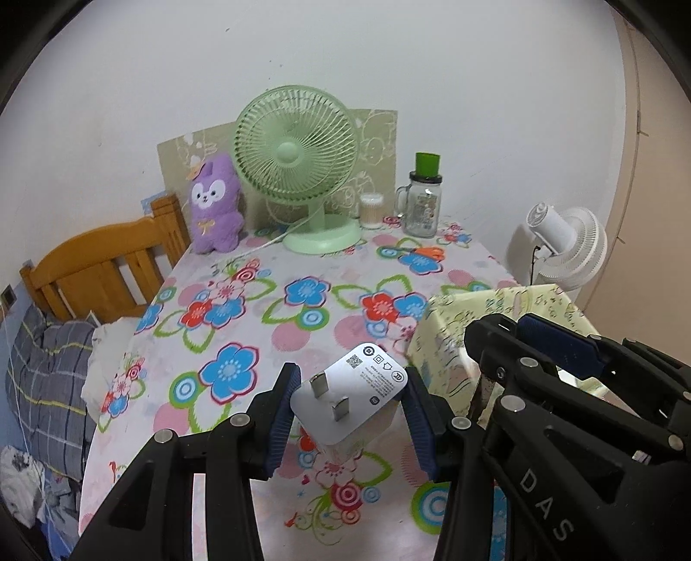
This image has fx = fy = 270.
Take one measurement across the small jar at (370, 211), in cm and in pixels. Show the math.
Physical size ≈ 8.5 cm
Opposite edges: (370, 229), (372, 192)
Size in the image = √((372 - 370)² + (229 - 192)²) = 37 px
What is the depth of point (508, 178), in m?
0.630
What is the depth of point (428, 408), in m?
0.082
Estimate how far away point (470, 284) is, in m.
0.426
